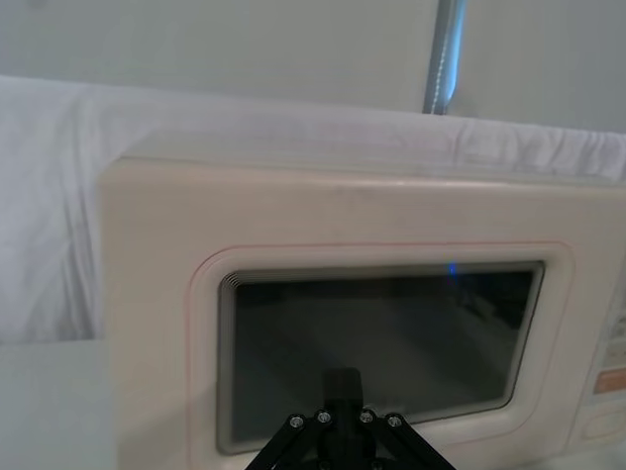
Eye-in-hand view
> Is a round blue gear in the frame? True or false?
false
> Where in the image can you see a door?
x=396, y=327
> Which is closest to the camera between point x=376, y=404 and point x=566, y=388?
point x=376, y=404
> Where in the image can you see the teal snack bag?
no teal snack bag in this image
